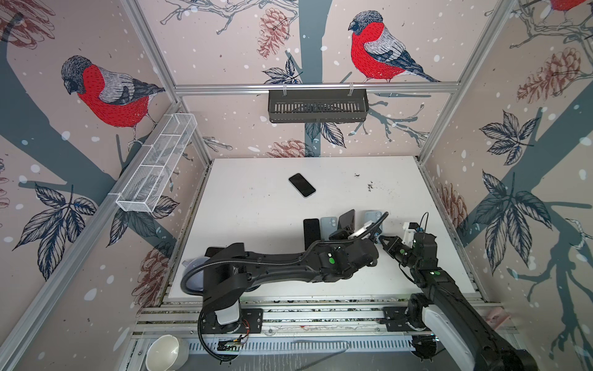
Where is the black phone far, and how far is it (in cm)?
(305, 188), 114.7 cm
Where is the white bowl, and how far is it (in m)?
(166, 353), 0.685 m
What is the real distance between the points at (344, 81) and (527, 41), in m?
0.581
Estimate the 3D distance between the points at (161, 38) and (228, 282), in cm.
90.9
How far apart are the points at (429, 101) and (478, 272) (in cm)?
74.4
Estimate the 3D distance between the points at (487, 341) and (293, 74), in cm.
100.3
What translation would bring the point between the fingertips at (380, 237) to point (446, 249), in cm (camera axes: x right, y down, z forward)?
29.2, 6.4, 5.0
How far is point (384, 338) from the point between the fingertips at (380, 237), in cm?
32.3
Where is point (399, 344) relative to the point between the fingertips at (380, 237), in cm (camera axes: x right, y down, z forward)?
0.3, 28.9, -17.1
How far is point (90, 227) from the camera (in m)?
0.575
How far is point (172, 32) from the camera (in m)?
0.821
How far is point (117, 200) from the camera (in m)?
0.638
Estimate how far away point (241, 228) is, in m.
0.982
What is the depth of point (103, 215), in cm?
60.2
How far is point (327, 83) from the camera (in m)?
0.976
